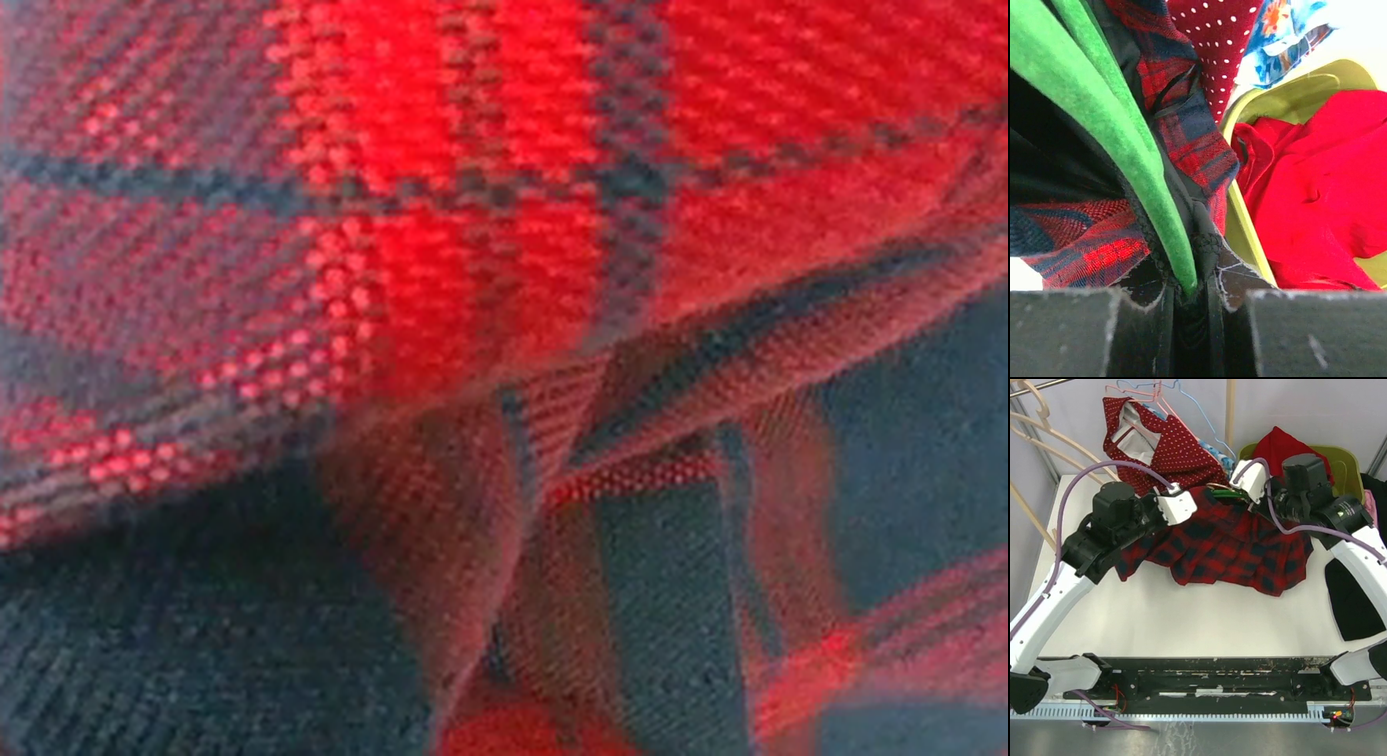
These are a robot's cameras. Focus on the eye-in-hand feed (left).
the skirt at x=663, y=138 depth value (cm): 7.1
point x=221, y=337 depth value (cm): 7.2
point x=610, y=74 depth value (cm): 6.9
